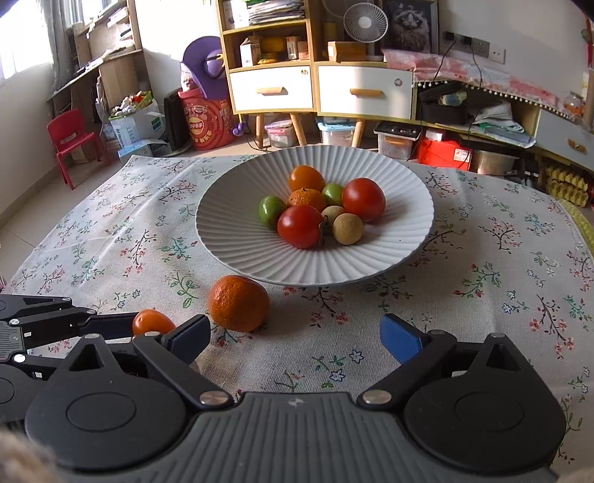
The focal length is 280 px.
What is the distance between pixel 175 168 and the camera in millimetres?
407

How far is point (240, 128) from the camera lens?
1.17 meters

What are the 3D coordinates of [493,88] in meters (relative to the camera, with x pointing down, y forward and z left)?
(-0.593, 0.671, -0.724)

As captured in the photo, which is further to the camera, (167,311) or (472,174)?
(472,174)

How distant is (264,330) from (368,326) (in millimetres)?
71

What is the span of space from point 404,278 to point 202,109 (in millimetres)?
1309

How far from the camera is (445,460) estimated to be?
0.03 meters

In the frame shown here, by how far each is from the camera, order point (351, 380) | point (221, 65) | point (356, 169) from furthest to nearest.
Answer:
1. point (221, 65)
2. point (356, 169)
3. point (351, 380)

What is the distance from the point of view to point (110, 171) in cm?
138.4

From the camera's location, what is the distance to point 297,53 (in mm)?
954

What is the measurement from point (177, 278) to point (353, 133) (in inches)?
41.02

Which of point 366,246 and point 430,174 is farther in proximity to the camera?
point 430,174

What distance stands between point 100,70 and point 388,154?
167.4cm

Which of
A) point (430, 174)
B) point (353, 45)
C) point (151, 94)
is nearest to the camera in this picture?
point (430, 174)

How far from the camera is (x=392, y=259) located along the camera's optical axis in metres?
0.17

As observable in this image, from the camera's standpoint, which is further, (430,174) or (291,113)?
(291,113)

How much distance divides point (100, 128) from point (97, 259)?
176.5 cm

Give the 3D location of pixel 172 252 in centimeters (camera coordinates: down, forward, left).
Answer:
(0.0, 25.5, 12.0)

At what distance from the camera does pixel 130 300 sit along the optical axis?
0.22 metres

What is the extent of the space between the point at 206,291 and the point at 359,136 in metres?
1.02

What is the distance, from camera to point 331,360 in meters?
0.16

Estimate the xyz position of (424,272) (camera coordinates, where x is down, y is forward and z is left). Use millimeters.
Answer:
(16, 204, -104)

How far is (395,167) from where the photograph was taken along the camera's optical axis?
260 millimetres
